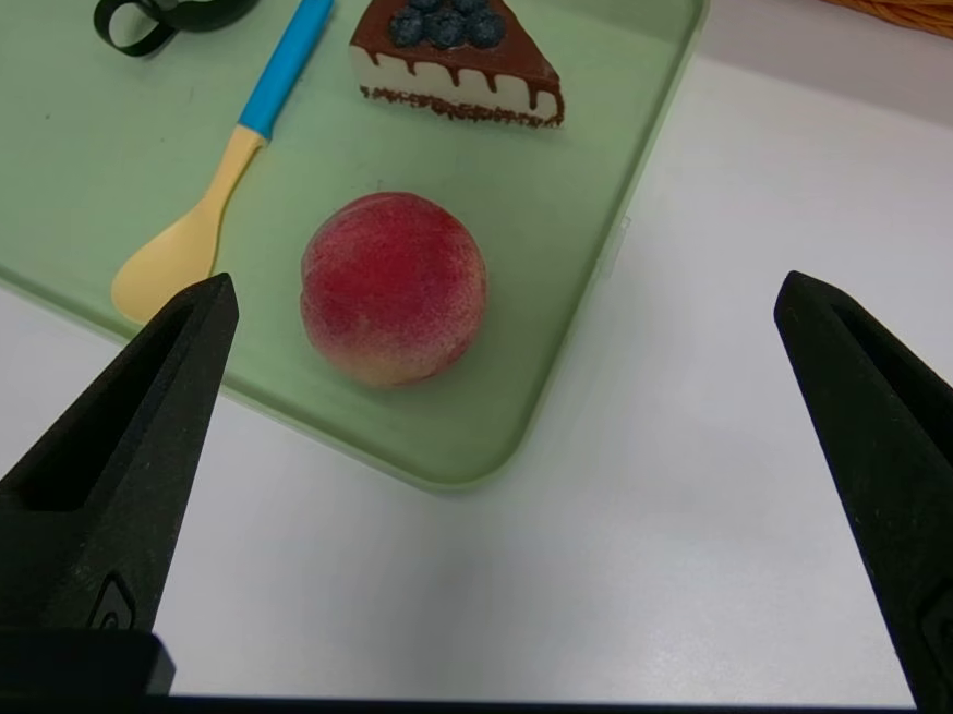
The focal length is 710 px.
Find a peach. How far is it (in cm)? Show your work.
Pixel: (390, 263)
Edges: (393, 193), (393, 385)
Span in pixels = 385 - 193 = 192 px
Actual span ≈ 7.1 cm
Depth = focal length × actual span / span in pixels = 710 × 7.1 / 192 = 26.3 cm
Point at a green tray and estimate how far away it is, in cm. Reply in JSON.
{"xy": [37, 143], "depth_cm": 36.1}
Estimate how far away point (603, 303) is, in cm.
30.3
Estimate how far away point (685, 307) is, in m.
0.297
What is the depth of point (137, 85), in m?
0.359
